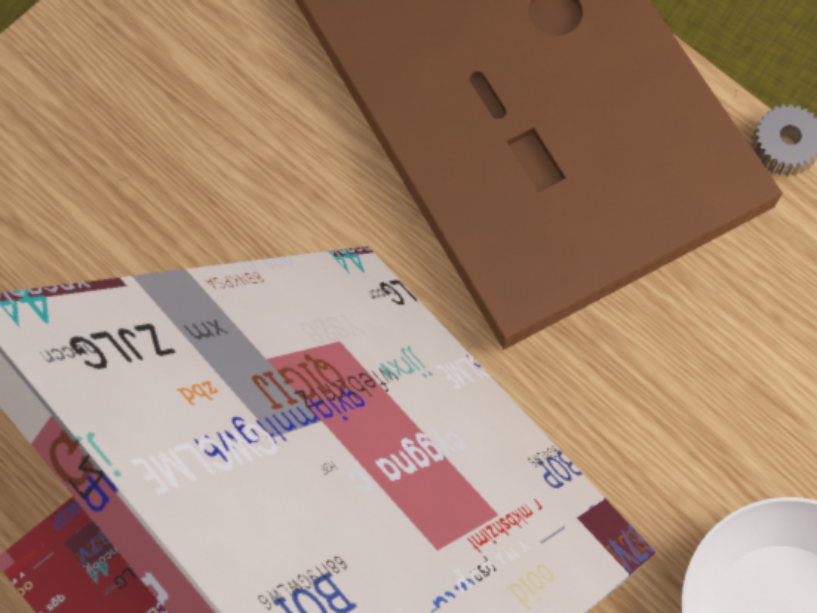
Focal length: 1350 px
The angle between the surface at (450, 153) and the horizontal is 0°.
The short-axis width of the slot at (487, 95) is 0.7 centimeters.
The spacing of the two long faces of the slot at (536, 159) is 1.3 centimeters.
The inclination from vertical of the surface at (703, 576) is 37°.
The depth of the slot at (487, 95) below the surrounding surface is 0.4 centimeters.
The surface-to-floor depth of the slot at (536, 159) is 0.5 centimeters.
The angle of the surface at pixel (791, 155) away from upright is 88°.
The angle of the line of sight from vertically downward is 20°.
